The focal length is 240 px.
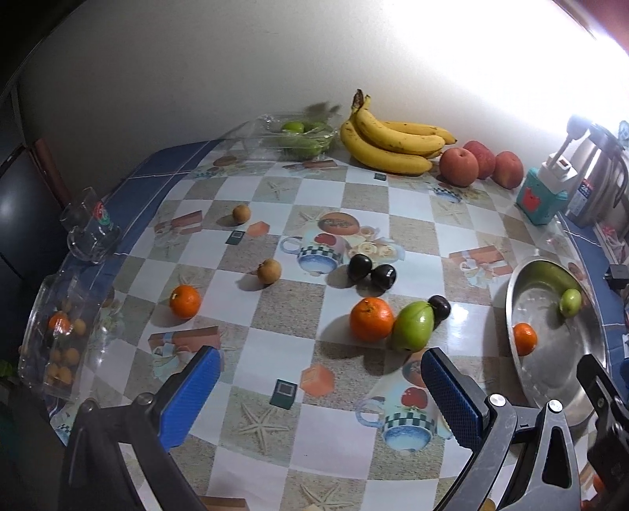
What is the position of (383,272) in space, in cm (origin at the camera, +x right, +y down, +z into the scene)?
(6.6, -0.4, 23.9)

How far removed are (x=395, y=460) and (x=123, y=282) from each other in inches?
15.64

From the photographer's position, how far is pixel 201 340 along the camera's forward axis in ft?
0.734

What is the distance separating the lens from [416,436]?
0.541 feet

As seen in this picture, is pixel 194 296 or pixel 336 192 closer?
pixel 194 296

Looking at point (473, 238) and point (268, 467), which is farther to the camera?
point (473, 238)

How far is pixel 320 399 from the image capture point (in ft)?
0.625

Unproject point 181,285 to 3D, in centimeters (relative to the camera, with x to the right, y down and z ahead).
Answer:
(-14.8, 1.0, 23.0)

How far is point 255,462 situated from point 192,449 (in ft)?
0.211

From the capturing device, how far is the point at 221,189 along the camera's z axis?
361mm

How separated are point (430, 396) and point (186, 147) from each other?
72.0cm

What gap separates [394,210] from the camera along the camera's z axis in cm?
31.8

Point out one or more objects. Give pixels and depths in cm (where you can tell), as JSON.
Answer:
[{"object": "glass", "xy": [92, 231]}, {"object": "green fruit", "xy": [412, 325], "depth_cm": 19.2}, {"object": "orange", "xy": [372, 318], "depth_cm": 19.9}]

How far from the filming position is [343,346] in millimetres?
219

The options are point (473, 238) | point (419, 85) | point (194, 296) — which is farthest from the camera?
point (419, 85)

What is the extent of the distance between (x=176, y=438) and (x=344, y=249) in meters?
0.253

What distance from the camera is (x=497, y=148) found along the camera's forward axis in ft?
1.236

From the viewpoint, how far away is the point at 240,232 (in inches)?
12.08
